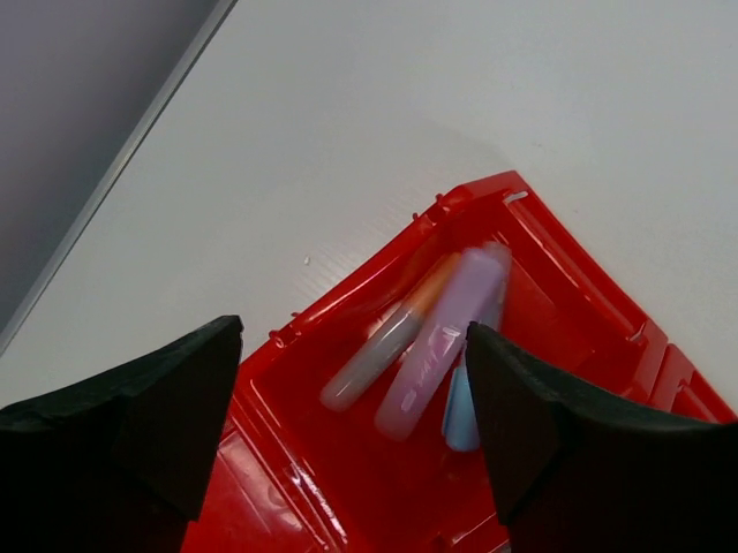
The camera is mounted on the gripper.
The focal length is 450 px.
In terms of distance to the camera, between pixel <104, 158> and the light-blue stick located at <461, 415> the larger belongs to pixel <104, 158>.
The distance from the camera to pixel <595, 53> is two hundred seventy-eight millimetres.
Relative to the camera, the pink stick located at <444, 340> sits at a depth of two hundred forty-two millimetres.
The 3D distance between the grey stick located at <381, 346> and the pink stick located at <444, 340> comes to thirty-nine millimetres.
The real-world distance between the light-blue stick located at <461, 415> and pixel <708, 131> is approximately two hundred nineteen millimetres.
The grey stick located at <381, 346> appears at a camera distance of two hundred sixty-two millimetres.
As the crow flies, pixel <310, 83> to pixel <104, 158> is one hundred seventy-eight millimetres.
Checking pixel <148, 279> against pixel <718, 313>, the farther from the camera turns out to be pixel <148, 279>.
